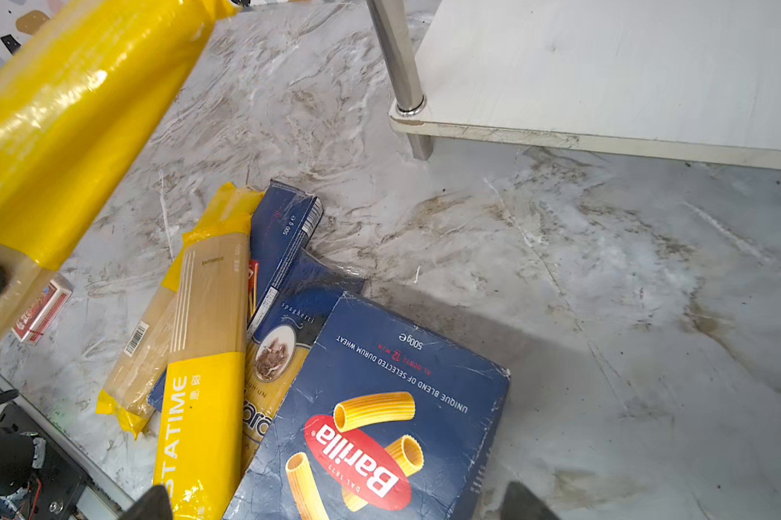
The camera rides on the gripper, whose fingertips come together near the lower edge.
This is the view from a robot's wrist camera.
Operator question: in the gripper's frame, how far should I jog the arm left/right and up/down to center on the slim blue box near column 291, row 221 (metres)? 0.053 meters left, 0.035 meters down
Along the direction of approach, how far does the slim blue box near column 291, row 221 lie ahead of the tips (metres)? 0.342 meters
